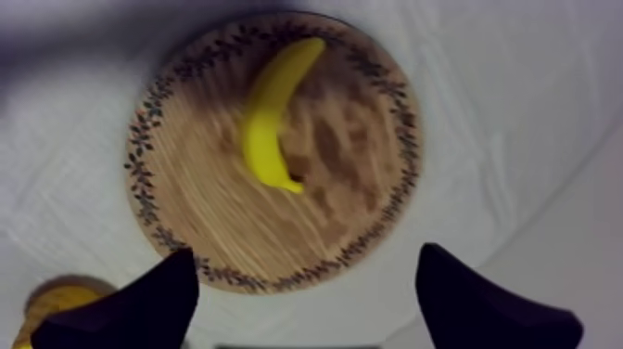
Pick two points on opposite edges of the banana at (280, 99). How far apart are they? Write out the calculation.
Real size ≈ 12.1 cm
Opposite edges: (267, 185), (289, 45)
Apparent size = √((289 − 267)² + (185 − 45)²) = 142 px
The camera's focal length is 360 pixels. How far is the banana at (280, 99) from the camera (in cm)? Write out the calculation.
Distance from the camera = focal length × real size ÷ apparent size = 360 × 12.1 ÷ 142 = 30.7 cm
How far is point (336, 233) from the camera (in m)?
0.398
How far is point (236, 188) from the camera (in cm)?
33.9
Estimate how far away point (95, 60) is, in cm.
24.4
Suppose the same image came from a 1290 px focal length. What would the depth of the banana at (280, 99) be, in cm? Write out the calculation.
Distance from the camera = focal length × real size ÷ apparent size = 1290 × 12.1 ÷ 142 = 109.9 cm
